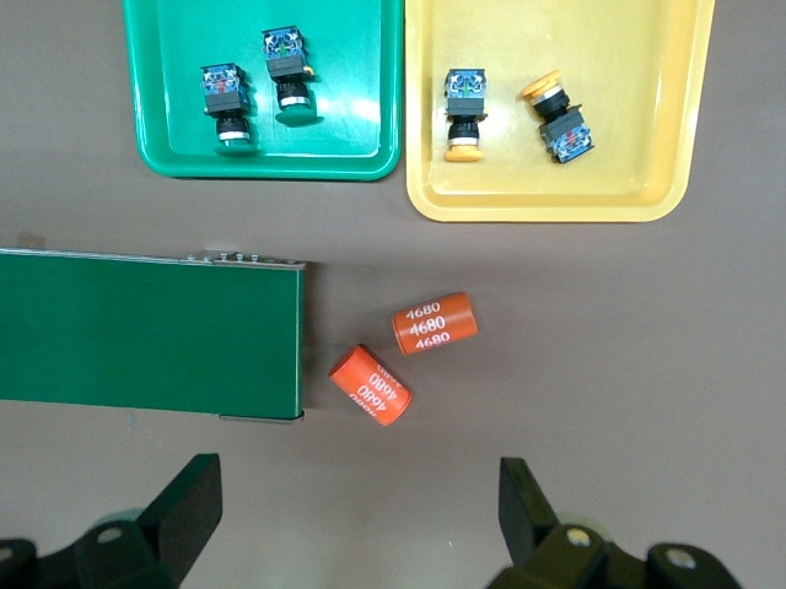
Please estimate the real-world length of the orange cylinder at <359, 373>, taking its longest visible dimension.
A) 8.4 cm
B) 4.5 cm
A) 8.4 cm
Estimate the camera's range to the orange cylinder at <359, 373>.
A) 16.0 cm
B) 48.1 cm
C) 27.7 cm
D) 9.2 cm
B) 48.1 cm
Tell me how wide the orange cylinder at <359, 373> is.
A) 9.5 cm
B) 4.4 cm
B) 4.4 cm
